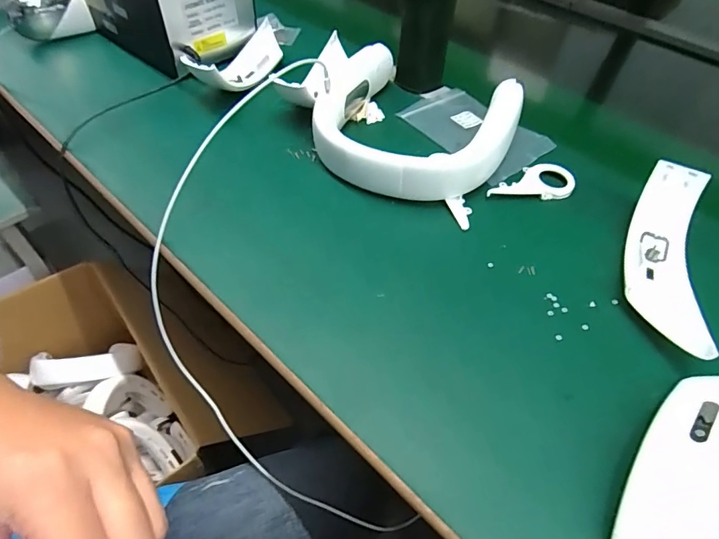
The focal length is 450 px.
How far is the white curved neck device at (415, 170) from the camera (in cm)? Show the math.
Edges: (315, 101), (508, 151)
True size ≈ 20.0 cm
Size in the image = √((508 - 315)² + (151 - 101)²) = 199 px
Depth = focal length × true size / size in the image = 450 × 20.0 / 199 = 45.2 cm
